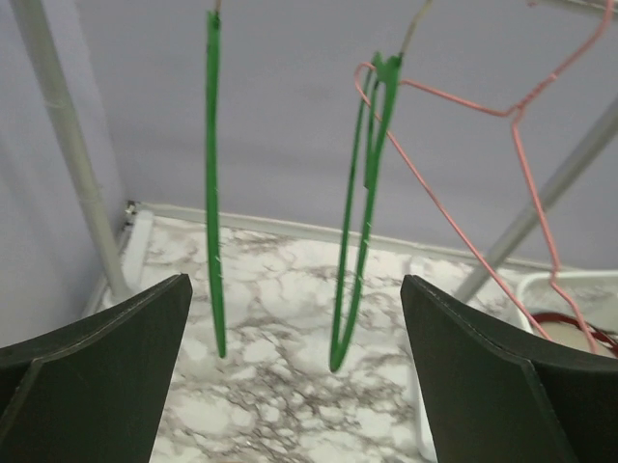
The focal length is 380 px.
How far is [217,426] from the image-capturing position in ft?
1.740

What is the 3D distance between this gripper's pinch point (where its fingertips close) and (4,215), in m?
0.412

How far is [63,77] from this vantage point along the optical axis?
1.036ft

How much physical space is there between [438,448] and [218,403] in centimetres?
50.8

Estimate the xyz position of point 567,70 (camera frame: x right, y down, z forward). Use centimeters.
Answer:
(37.2, -24.0, 54.3)

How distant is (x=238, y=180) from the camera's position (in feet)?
2.374

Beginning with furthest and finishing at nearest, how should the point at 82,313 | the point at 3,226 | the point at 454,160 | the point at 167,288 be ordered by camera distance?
the point at 454,160 → the point at 82,313 → the point at 3,226 → the point at 167,288

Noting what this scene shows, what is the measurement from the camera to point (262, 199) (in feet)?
2.495

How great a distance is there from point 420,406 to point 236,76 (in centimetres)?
58.4

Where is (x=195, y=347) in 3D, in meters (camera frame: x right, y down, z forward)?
(-0.183, 0.176, 0.595)

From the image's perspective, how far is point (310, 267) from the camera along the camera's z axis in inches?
29.08

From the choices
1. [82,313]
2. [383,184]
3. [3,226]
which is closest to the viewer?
[3,226]

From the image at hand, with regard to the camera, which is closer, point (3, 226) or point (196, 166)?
point (3, 226)

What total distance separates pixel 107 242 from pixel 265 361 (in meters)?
0.295

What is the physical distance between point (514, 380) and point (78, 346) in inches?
3.40

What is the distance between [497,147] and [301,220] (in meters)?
0.395

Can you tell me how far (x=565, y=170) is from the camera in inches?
14.45

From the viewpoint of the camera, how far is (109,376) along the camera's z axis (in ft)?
0.297

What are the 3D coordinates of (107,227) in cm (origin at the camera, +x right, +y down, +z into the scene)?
(-25.1, -1.1, 46.3)

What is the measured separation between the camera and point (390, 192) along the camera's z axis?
0.737 meters

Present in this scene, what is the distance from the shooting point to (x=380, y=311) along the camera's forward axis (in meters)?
0.708

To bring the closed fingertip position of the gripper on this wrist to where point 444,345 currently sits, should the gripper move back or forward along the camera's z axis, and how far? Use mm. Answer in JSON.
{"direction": "back", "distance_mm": 45}

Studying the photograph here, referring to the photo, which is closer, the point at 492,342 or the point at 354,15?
the point at 492,342

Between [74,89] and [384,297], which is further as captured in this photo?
[384,297]

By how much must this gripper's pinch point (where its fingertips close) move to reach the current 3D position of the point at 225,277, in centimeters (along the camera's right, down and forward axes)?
(-15.0, 5.6, 53.6)

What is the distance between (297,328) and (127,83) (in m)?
0.477

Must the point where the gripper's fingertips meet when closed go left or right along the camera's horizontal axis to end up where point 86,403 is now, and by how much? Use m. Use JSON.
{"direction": "left", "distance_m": 0.043}
